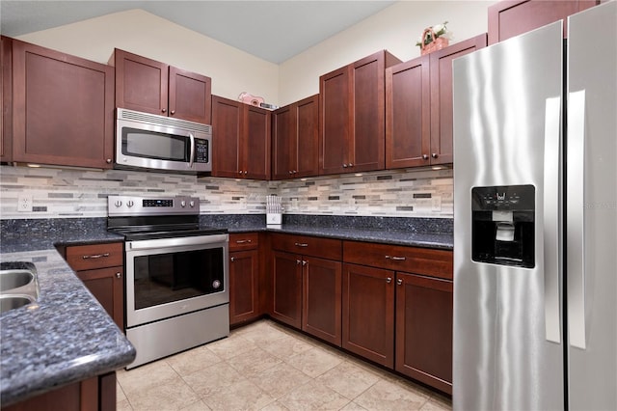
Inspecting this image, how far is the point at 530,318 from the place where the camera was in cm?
132

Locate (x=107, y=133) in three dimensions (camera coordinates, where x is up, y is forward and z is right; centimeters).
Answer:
(54, 238, -152)

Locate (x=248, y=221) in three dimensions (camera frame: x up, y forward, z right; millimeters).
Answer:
(-179, 3566, -679)

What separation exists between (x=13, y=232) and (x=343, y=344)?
8.20 ft

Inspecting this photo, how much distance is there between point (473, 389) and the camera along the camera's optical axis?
1499mm

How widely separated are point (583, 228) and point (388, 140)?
136cm

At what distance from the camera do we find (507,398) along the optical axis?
4.55 ft

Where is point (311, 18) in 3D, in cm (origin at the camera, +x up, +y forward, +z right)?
(173, 294, 3)

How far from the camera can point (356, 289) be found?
2256 mm

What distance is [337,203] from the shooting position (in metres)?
3.14

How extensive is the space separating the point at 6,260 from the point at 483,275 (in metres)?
2.07

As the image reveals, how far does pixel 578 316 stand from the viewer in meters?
1.21

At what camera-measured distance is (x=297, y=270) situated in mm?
2717

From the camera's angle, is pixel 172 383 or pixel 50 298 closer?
pixel 50 298

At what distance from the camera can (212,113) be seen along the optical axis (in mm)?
2939

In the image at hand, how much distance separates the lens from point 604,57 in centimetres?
116

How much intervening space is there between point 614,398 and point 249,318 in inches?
96.3

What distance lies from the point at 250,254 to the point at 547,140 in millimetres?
2341

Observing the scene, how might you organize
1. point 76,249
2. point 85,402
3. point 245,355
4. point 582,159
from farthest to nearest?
1. point 245,355
2. point 76,249
3. point 582,159
4. point 85,402

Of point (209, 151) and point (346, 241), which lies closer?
point (346, 241)

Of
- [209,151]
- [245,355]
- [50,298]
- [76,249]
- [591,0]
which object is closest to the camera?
[50,298]

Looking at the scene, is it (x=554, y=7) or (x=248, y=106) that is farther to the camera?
(x=248, y=106)

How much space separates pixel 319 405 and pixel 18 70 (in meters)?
2.82
